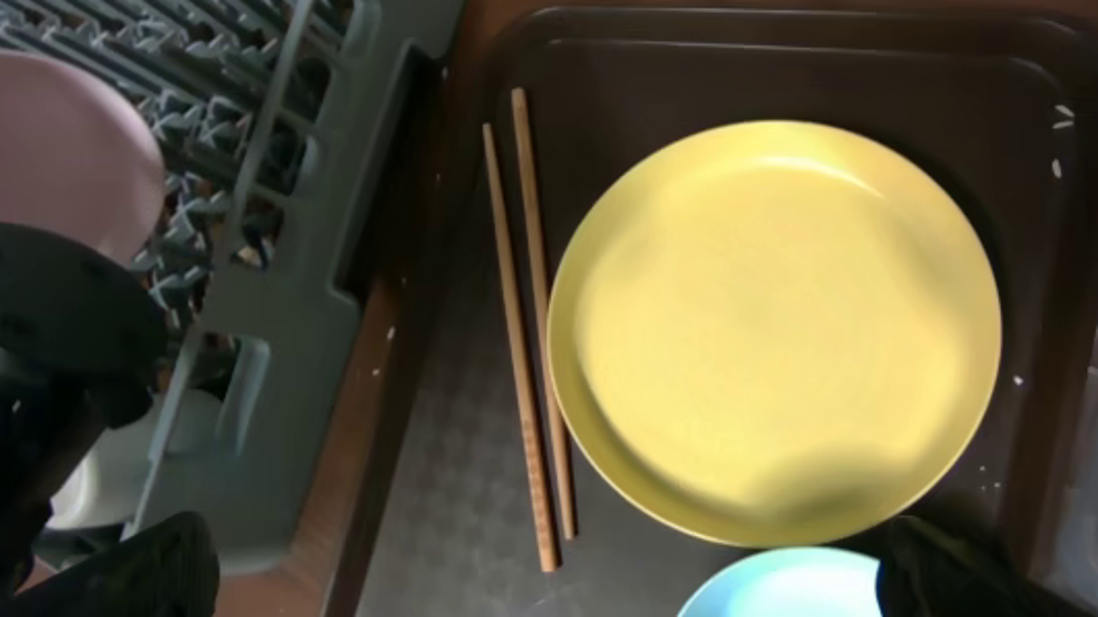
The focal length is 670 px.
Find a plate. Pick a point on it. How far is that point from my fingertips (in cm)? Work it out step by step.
Where the fingertips would meet: at (537, 574), depth ≈ 9.5 cm
Plate: at (777, 307), depth ≈ 30.5 cm
Ahead = object depth - fingertip depth = 30.5 - 9.5 = 21.0 cm
Right of the fingertips ≈ 10.9 cm
Down from the fingertips ≈ -4.4 cm
Straight-line distance = √(ahead² + right² + down²) = √(21.0² + 10.9² + (-4.4)²) = 24.1 cm
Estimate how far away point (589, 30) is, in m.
0.37
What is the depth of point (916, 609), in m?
0.09
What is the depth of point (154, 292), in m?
0.43
